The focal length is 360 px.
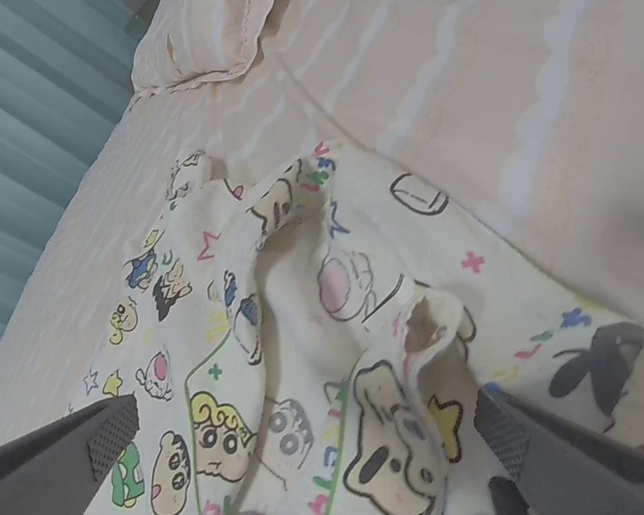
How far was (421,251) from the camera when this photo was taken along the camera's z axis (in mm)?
126

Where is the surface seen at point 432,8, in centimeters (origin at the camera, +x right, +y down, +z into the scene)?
(8.3, -17.8, 22.2)

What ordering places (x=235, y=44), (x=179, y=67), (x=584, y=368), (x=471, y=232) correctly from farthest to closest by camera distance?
1. (x=179, y=67)
2. (x=235, y=44)
3. (x=471, y=232)
4. (x=584, y=368)

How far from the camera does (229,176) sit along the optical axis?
29.5cm

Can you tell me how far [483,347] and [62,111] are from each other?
1.610m

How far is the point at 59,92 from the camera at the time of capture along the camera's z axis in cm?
112.4

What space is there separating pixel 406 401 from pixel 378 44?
246 mm

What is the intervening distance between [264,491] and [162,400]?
0.356ft

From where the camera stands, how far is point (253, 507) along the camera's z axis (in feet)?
0.492

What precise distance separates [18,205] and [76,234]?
80.9 cm

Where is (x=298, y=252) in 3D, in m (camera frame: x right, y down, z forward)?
(-0.012, -0.002, 0.184)

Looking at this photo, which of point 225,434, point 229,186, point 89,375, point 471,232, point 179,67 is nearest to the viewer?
point 471,232

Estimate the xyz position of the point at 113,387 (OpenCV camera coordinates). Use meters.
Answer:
(-0.175, 0.114, 0.273)

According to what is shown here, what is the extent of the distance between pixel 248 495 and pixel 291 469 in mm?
27

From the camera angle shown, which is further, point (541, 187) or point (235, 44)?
point (235, 44)

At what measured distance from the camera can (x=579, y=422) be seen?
73 mm

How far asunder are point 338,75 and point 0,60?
150.3 cm

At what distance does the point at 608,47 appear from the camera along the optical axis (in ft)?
0.421

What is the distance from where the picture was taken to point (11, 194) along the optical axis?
3.639 ft

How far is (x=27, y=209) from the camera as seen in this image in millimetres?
1165

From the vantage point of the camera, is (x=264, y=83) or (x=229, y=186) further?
(x=264, y=83)

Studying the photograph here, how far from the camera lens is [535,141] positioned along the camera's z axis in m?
0.141

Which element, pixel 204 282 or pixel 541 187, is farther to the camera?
pixel 204 282
